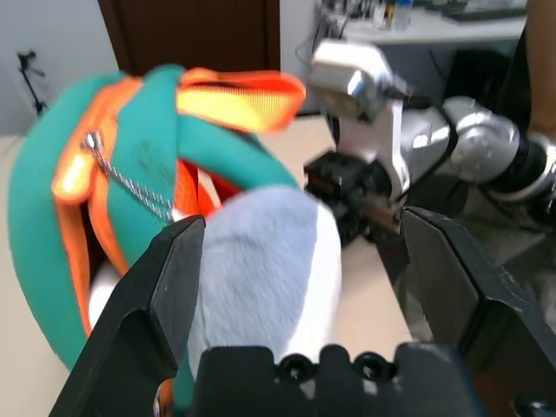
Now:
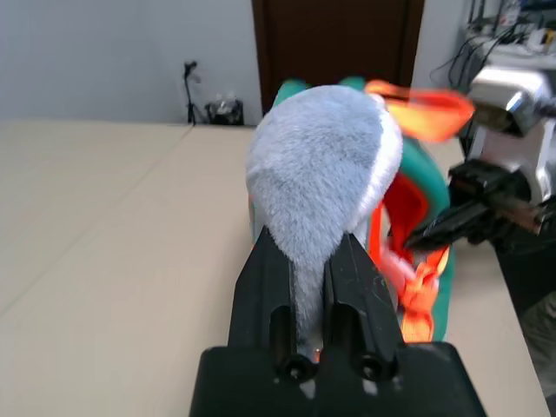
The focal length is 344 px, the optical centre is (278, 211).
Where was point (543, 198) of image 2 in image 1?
[403, 188]
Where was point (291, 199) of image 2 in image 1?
moved
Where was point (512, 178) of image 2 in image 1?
[371, 170]
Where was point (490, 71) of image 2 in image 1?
[327, 50]
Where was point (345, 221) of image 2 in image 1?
moved
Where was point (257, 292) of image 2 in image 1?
on the gripper
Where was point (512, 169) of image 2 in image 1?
[369, 160]
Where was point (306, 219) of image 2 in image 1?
moved
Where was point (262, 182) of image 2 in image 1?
moved
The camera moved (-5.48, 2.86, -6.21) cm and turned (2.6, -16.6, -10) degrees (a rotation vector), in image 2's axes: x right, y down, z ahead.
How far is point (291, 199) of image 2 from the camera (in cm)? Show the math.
Same point in image 1: it moved, so can't triangulate
Depth ≈ 11.9 cm
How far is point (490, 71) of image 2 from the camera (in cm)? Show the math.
Same point in image 1: (327, 50)
Lens distortion: small
With the camera's turn undone = (327, 50) rotated by (-2.6, 16.6, 10) degrees = (463, 74)
Shift in x = 463 - 490 = -27 px
Pixels from centre = 463 - 278 = 185 px
Depth = (focal length * move right - pixels from centre * move ahead) / shift = (344 * (-5.48) - 185 * (-6.21)) / (-27) = (-1885.12 - (-1148.85)) / (-27) = -736.27 / (-27) = 27.3 cm
